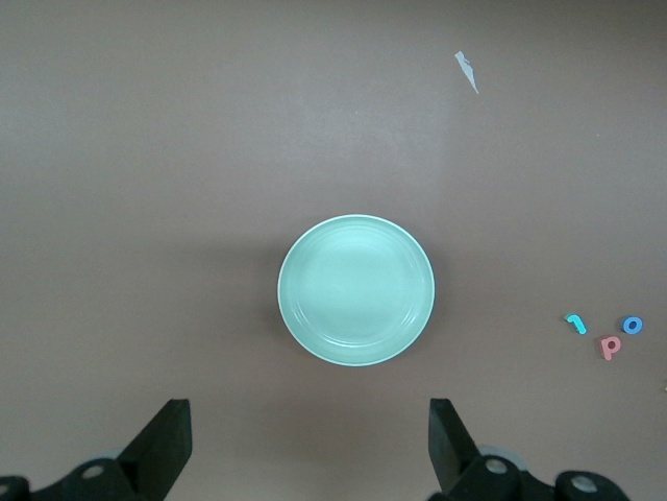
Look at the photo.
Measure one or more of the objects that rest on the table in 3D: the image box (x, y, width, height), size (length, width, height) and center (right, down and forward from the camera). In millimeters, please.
mint green plate: [277, 215, 158, 150], [192, 192, 21], [29, 52, 523] mm

